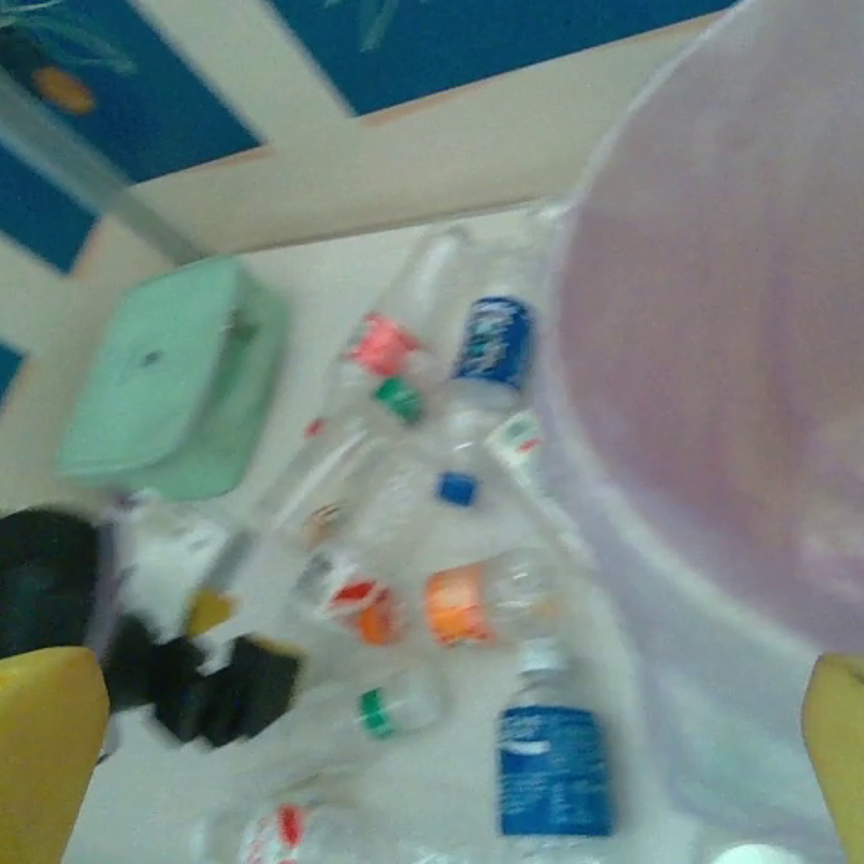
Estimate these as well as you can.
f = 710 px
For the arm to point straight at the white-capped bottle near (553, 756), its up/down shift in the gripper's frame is 0.274 metres down.
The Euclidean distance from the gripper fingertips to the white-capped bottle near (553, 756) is 0.348 metres.
